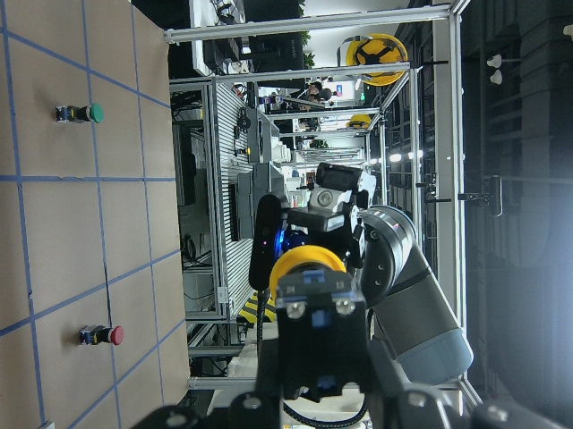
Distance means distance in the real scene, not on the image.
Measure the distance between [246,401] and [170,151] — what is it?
1332 mm

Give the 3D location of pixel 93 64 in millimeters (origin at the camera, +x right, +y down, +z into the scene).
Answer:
(-437, -340, 928)

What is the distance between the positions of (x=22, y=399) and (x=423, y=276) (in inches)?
26.67

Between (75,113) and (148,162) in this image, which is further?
(148,162)

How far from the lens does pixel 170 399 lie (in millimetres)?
1286

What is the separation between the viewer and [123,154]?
1050 millimetres

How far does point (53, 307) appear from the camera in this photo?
0.769m

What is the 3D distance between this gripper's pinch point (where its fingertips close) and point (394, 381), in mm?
41

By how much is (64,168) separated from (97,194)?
0.121 meters

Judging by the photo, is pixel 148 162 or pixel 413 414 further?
pixel 148 162

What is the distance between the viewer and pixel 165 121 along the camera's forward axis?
1.328 metres

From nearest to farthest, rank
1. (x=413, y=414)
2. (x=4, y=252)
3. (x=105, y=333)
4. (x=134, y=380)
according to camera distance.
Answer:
(x=413, y=414) → (x=4, y=252) → (x=105, y=333) → (x=134, y=380)

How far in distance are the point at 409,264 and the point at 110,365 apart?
81.0cm

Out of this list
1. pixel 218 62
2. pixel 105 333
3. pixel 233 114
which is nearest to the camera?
pixel 105 333

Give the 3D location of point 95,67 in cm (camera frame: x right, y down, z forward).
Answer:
(-43.7, -33.6, 93.6)

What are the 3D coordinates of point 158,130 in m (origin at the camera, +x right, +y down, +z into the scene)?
(-0.400, -0.264, 1.269)

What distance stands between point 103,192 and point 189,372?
0.795 meters

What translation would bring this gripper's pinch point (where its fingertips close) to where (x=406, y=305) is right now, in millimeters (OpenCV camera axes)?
(107, 33, 261)

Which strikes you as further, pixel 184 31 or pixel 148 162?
pixel 184 31

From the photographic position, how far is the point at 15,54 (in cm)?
69.6

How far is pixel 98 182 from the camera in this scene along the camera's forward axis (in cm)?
93.8

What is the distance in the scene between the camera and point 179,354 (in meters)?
1.380

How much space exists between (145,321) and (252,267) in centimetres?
89.3

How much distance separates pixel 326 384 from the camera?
139 millimetres

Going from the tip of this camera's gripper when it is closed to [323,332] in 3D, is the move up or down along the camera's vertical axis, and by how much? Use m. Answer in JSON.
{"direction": "up", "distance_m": 0.019}

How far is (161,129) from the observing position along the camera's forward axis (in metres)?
1.293

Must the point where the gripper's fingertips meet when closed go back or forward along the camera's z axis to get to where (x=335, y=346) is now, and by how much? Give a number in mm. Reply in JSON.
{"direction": "back", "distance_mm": 22}
